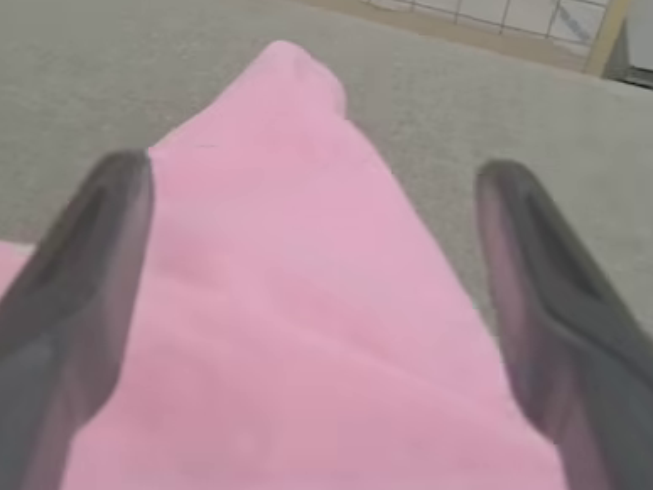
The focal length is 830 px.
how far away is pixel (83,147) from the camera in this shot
Maybe 11.1 in.
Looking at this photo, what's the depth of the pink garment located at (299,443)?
Depth: 7.9 in.
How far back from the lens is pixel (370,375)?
Roughly 8.4 in.
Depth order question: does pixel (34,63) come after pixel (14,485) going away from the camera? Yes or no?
yes
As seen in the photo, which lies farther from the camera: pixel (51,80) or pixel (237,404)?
Pixel (51,80) is more distant.
